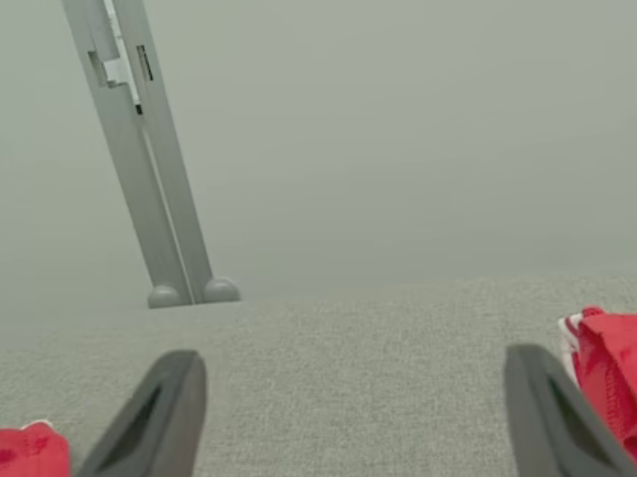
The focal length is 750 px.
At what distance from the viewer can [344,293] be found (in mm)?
495

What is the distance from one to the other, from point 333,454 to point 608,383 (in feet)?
0.398

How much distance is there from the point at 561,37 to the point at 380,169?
0.707ft

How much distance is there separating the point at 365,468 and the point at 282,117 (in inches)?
20.68

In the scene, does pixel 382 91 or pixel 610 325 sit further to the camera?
pixel 382 91

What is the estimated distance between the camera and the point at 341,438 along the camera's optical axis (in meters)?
0.338

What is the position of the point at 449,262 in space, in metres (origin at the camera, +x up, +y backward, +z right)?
(-0.028, -0.833, 0.148)

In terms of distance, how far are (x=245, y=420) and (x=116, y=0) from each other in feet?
1.761

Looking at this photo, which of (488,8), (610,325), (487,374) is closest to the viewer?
(610,325)

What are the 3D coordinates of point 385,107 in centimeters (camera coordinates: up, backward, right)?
(13.1, -77.6, 7.1)

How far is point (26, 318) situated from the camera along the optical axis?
0.915m

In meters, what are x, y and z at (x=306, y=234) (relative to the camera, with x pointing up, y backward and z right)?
(0.002, -0.838, -0.010)

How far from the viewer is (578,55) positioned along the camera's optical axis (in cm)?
73.9

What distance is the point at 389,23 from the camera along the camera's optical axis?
29.34 inches

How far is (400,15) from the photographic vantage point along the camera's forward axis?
74.1 cm

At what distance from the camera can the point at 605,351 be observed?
12.30 inches

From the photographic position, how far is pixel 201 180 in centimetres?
82.7

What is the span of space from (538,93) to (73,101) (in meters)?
0.478

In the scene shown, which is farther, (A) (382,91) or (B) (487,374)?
(A) (382,91)

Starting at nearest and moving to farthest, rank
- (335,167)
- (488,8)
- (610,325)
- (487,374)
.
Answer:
(610,325) < (487,374) < (488,8) < (335,167)

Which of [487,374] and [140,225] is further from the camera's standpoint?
[140,225]

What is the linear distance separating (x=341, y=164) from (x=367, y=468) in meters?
0.517

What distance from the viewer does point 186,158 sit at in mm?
819
